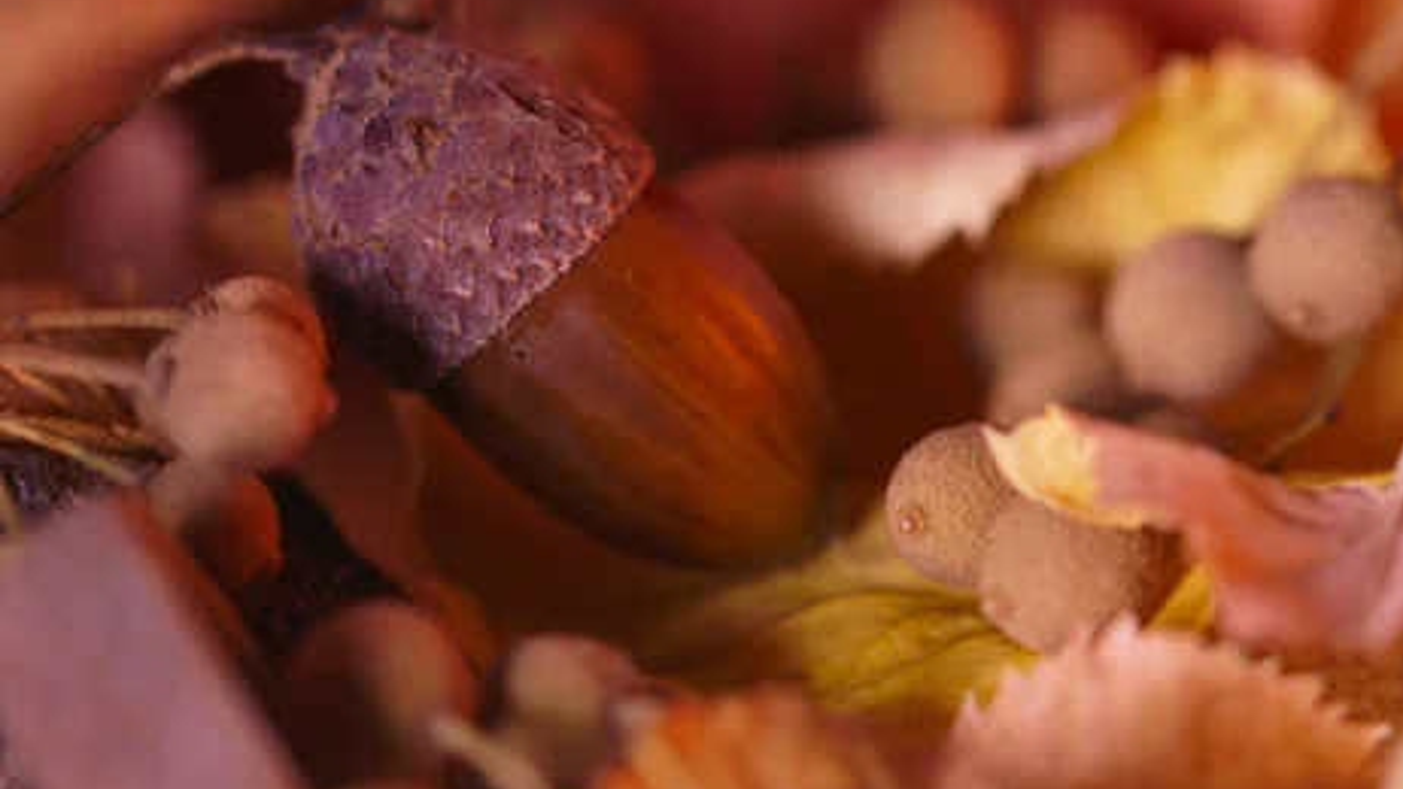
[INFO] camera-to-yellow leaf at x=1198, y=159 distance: 141 millimeters.
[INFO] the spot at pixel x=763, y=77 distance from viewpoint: 163 millimeters.
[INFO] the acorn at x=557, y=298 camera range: 121 millimeters.
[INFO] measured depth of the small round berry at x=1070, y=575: 115 millimeters.
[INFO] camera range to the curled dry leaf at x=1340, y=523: 115 millimeters.
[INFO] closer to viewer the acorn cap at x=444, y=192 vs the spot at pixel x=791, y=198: The acorn cap at x=444, y=192.
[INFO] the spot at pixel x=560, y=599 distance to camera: 130 millimeters.
